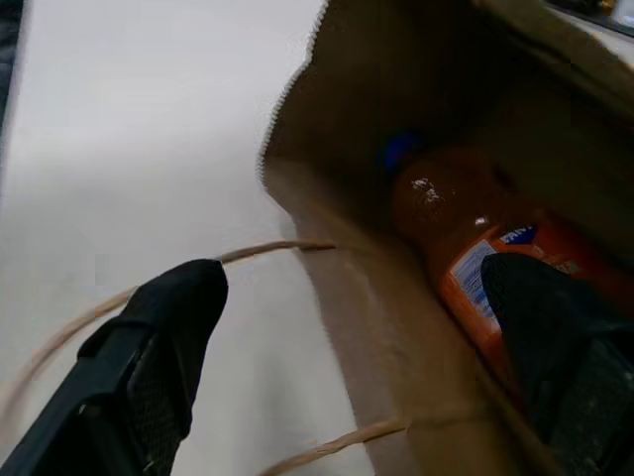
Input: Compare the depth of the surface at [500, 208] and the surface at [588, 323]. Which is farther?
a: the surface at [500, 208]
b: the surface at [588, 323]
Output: a
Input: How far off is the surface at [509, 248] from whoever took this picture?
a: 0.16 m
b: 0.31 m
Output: a
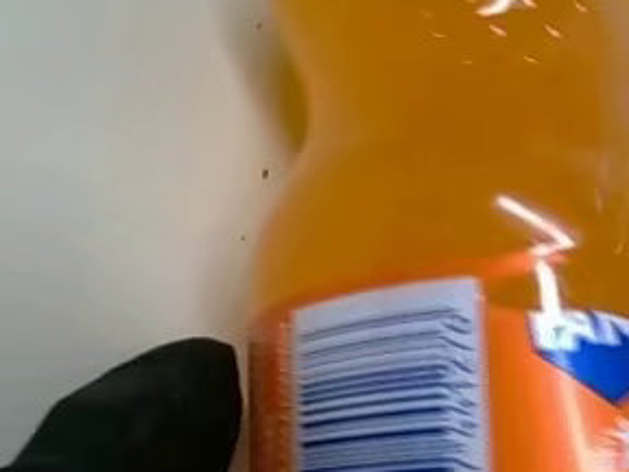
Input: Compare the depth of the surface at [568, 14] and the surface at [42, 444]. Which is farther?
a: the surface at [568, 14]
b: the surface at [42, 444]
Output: a
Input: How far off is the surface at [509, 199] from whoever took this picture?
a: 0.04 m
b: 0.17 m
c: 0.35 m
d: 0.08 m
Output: d
